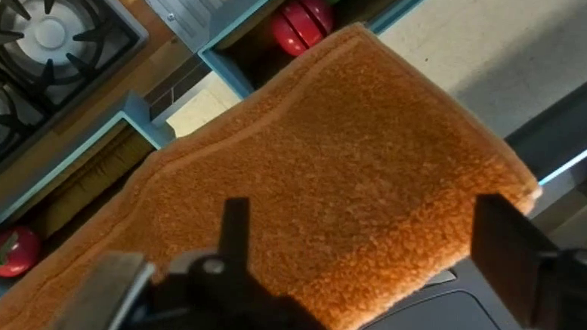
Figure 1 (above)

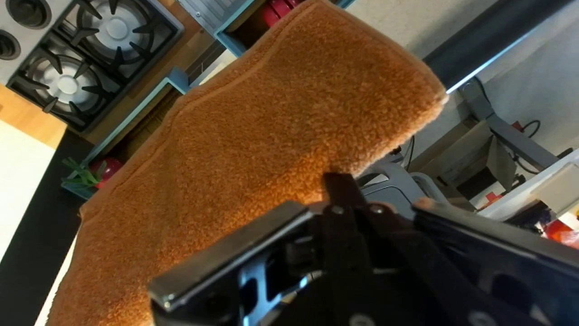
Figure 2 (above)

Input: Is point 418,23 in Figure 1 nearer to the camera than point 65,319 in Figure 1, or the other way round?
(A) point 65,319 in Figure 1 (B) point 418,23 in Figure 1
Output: A
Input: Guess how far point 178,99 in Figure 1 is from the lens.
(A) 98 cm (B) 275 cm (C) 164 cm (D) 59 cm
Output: D
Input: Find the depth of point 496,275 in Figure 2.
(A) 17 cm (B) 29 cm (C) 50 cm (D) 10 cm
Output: D
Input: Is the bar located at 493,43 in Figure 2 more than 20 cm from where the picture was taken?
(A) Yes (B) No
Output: B
